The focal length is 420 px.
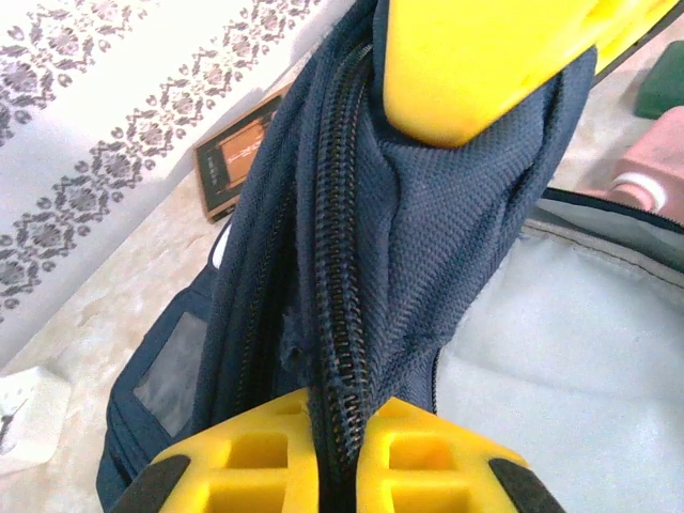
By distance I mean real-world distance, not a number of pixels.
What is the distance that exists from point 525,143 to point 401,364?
0.148ft

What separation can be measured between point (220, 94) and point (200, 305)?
1.195ft

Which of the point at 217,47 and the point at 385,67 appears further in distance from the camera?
the point at 217,47

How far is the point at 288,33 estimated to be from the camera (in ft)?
2.062

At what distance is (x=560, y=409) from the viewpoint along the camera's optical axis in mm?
229

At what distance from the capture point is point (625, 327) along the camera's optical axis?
22.8 cm

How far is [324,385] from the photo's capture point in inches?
2.74

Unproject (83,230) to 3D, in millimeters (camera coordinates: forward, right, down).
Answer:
(533, -321, -38)

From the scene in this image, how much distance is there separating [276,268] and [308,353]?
0.023m

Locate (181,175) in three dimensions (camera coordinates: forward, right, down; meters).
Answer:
(0.595, -0.218, -0.120)

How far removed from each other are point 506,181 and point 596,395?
20.9 cm

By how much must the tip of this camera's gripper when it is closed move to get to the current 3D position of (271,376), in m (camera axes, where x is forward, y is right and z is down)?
(0.005, -0.016, -0.007)

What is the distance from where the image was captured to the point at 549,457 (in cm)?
22.0

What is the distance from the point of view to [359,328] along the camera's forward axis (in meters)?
0.070

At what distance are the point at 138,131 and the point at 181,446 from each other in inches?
21.81

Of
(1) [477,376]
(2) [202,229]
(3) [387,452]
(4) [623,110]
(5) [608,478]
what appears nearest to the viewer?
(3) [387,452]

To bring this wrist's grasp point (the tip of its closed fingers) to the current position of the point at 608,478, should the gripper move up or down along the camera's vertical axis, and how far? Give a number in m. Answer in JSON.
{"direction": "down", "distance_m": 0.074}

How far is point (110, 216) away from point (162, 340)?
0.276 metres

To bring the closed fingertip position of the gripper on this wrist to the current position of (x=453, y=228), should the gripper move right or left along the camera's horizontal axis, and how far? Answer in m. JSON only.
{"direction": "right", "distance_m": 0.019}

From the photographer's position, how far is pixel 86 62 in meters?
0.468

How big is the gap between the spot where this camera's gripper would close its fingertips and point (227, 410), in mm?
25

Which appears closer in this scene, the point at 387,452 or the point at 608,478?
the point at 387,452

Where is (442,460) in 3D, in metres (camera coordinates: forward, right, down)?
(0.069, 0.018, 0.033)

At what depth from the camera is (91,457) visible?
38.9cm

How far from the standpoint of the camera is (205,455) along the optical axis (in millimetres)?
64

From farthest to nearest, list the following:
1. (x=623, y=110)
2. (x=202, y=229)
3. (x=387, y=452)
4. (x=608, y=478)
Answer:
(x=202, y=229) > (x=623, y=110) > (x=608, y=478) > (x=387, y=452)

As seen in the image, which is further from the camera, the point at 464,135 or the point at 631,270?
the point at 631,270
